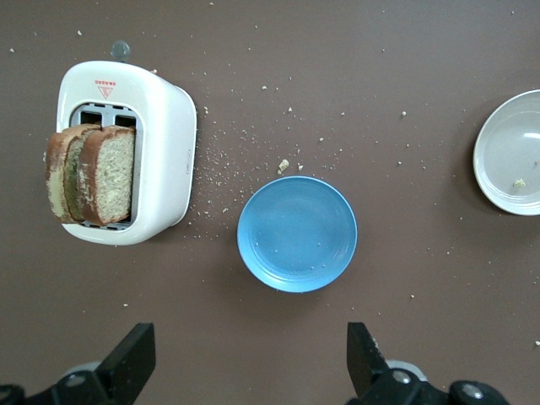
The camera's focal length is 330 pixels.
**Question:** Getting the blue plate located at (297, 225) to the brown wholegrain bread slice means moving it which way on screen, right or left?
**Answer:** Left.

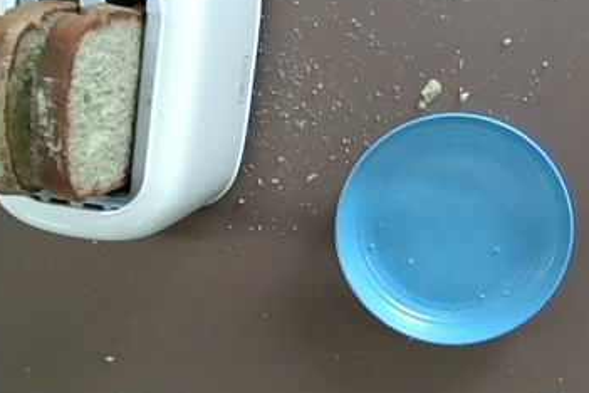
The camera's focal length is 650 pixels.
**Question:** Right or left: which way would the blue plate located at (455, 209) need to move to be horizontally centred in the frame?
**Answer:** Left.

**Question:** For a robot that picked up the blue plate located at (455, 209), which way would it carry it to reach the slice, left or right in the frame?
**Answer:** Left.

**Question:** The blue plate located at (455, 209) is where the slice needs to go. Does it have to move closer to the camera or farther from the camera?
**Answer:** Farther.

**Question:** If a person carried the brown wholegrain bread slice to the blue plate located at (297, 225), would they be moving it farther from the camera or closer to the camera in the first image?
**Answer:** Farther.

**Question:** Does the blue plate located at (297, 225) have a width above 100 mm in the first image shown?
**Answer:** Yes.

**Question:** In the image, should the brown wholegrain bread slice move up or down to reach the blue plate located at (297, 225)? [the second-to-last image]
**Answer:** Down.

